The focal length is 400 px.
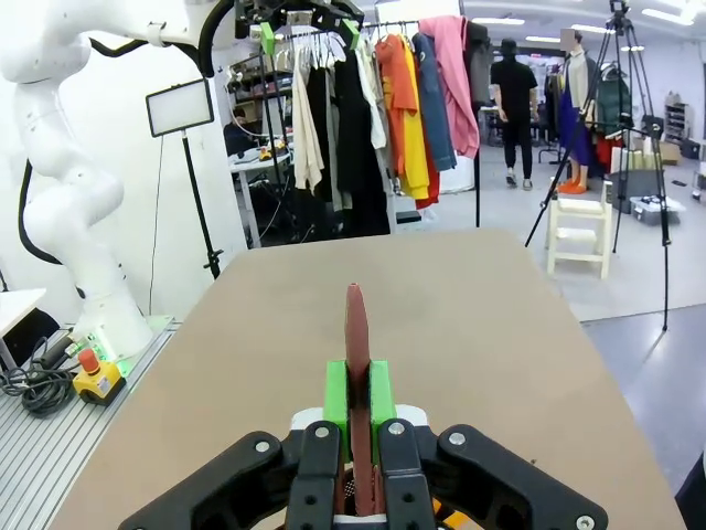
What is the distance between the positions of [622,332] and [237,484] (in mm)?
2308

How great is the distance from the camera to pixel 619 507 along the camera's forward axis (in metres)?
0.240

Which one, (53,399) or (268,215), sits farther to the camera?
(268,215)

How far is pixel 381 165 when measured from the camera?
6.022 feet

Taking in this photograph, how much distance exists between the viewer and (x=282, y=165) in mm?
3345

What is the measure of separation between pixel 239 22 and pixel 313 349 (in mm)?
415

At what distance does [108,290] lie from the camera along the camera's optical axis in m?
0.725

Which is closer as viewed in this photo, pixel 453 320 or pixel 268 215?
pixel 453 320

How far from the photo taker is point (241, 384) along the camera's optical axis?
474 mm

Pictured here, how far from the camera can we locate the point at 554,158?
4950 mm

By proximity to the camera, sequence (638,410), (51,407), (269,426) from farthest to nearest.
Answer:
(638,410) > (51,407) > (269,426)

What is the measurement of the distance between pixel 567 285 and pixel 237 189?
2870 millimetres

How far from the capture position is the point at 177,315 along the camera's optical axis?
186.9 centimetres

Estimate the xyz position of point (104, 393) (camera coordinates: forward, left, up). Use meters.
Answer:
(0.631, 0.470, -0.224)

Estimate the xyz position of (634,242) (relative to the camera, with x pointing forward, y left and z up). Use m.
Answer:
(2.723, -2.320, 0.266)

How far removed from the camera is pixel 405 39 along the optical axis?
5.005ft

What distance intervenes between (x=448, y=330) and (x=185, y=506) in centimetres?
47.1

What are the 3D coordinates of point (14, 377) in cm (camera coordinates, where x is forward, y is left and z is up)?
(69.8, 82.3, -24.9)

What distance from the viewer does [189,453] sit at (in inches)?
14.71

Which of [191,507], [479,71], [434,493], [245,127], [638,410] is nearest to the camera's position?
[191,507]

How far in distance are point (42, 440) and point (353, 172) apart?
63.62 inches

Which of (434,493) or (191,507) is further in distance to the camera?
(434,493)

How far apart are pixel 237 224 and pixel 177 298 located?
1.850 ft
